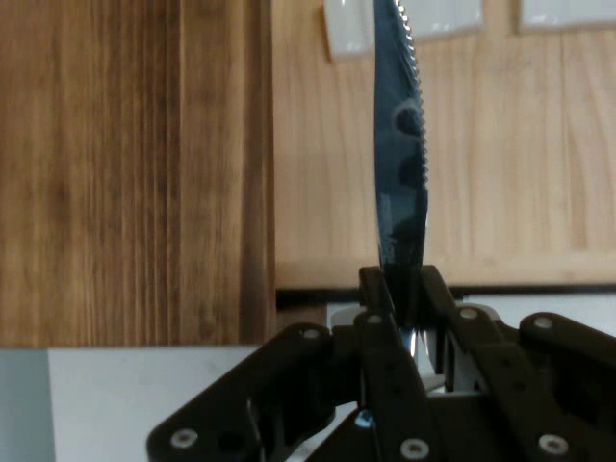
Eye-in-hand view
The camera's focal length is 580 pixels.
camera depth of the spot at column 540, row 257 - 0.385 metres
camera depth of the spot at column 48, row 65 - 0.348 metres
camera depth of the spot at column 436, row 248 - 0.400 metres
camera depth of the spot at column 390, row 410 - 0.103 metres
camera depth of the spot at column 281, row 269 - 0.413 metres
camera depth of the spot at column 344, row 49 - 0.400 metres
